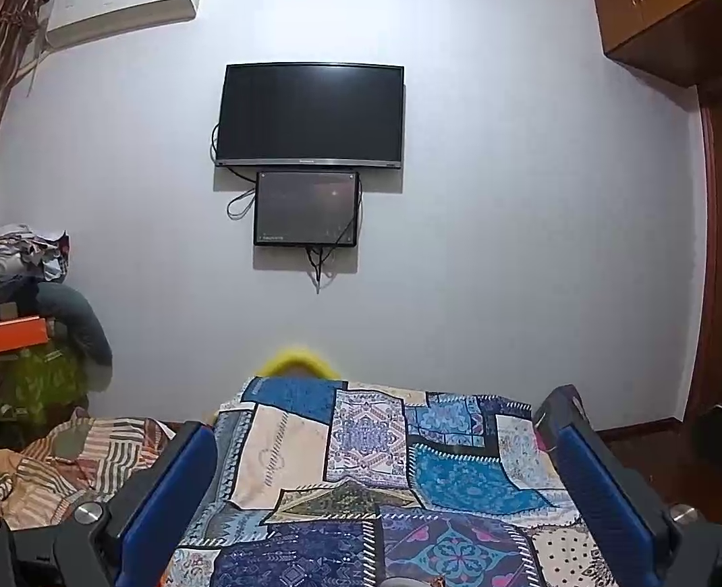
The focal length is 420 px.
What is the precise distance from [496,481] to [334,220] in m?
1.11

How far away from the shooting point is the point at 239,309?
5.474 ft

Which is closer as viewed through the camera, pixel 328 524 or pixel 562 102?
pixel 328 524

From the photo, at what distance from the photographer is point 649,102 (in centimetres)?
168.8

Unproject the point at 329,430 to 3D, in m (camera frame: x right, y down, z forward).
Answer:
(-0.072, 0.305, 0.890)

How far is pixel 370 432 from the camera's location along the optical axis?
2.946 ft

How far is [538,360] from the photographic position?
178.0cm

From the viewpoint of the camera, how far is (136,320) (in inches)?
64.34

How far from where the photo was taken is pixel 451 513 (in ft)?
1.84

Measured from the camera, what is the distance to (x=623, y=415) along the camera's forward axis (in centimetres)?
186.5

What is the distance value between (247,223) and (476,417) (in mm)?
1168

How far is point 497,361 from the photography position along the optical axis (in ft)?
5.79

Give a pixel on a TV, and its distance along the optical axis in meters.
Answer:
(312,114), 1.538 meters

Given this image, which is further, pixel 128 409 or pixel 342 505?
pixel 128 409

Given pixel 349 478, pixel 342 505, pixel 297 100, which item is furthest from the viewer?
pixel 297 100

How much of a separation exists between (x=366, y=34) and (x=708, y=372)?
242.7 centimetres

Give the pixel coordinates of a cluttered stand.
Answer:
[28,333]

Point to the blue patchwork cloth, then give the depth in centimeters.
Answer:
(318,583), 39.4 centimeters

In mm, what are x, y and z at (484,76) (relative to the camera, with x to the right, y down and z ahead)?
(537, -983, 1627)

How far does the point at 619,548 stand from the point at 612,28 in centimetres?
237.7
